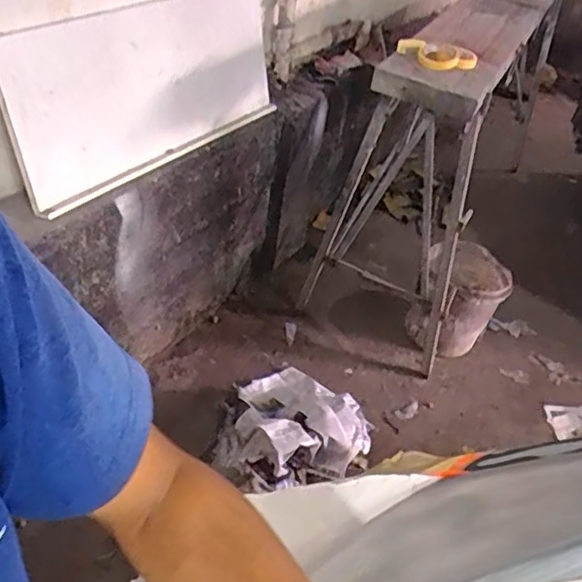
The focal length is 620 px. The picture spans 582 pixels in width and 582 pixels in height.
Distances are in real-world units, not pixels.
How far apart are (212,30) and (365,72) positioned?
84.6 cm

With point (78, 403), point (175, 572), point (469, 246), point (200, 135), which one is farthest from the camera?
point (469, 246)

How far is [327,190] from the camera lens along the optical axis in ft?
8.06

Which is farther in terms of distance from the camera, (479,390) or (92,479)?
(479,390)

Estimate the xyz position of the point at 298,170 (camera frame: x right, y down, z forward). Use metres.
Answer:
(0.024, -0.408, 2.112)

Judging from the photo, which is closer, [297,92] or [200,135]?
[200,135]

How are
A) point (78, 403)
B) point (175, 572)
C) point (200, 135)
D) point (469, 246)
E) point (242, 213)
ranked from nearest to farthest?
point (78, 403), point (175, 572), point (200, 135), point (242, 213), point (469, 246)

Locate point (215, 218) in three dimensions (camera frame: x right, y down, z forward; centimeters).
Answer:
(-22.5, -21.7, 185.7)

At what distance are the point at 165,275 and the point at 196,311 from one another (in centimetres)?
26.6

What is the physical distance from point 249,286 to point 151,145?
81.0 centimetres

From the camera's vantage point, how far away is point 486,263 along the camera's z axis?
84.20 inches

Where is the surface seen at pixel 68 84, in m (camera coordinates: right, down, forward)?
(-0.461, -0.428, 1.286)

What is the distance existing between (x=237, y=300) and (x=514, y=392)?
0.98 m

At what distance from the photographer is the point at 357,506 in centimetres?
57.5

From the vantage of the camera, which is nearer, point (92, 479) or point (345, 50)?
point (92, 479)

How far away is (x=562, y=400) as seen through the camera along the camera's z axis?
6.786ft

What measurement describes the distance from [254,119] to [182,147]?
31.7 cm

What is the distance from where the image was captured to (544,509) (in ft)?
1.66

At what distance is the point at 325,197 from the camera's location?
8.198 feet

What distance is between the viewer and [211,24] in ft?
5.20

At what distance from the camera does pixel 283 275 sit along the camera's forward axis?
2.23 metres

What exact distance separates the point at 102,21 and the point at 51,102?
0.857 feet

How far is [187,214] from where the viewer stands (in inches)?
68.41
